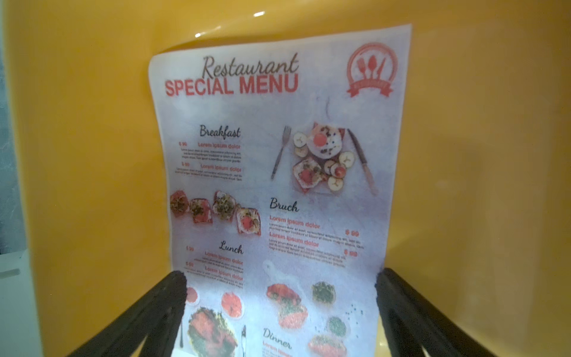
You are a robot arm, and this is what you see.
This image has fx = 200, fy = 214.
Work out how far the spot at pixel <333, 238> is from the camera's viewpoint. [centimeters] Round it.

Estimated at 11 centimeters.

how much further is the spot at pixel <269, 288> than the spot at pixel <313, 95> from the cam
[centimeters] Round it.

The gap is 3 centimeters.

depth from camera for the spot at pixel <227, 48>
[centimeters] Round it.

10 centimeters or so.

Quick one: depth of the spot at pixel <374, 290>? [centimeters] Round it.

It's 10 centimeters away.

